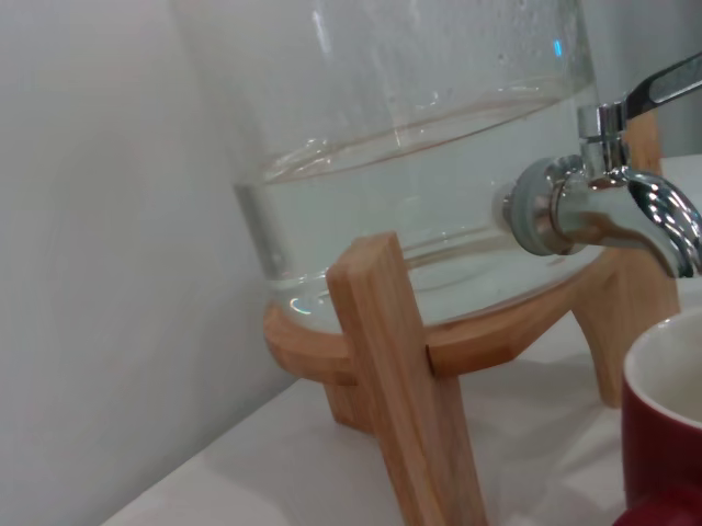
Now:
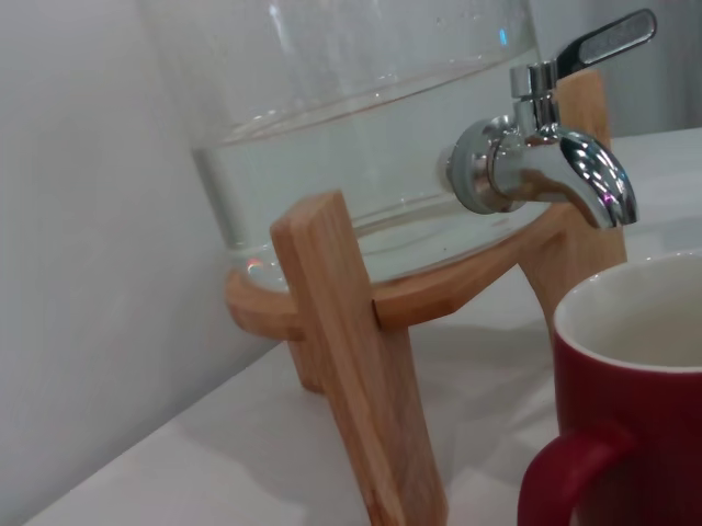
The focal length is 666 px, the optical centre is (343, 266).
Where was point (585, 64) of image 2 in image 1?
[655, 103]
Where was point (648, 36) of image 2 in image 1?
out of view
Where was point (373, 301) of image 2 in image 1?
[427, 347]
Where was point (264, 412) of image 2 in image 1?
[297, 446]
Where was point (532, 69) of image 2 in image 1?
[602, 110]
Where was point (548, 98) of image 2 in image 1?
[619, 140]
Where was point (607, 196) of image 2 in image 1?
[681, 241]
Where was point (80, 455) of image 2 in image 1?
[109, 488]
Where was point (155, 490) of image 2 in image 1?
out of view
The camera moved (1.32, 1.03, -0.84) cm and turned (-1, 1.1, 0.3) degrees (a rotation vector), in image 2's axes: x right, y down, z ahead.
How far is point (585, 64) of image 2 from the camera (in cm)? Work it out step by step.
In image 1: (655, 103)
Lens distortion: small
With the camera's turn undone = (655, 103) rotated by (1, -1.1, -0.3) degrees = (640, 91)
Parallax in x = 640 - 585 = 55 px
Pixels from centre = 640 - 343 = 297 px
Depth = (focal length · move right - pixels from centre · move ahead) / parallax = (666 · 1.32 - 297 · (-0.84)) / 55 = (879.12 - (-249.48)) / 55 = 1128.6 / 55 = 20.5 cm
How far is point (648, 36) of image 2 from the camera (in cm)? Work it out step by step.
In image 1: out of view, so can't triangulate
Depth ≈ 21.4 cm
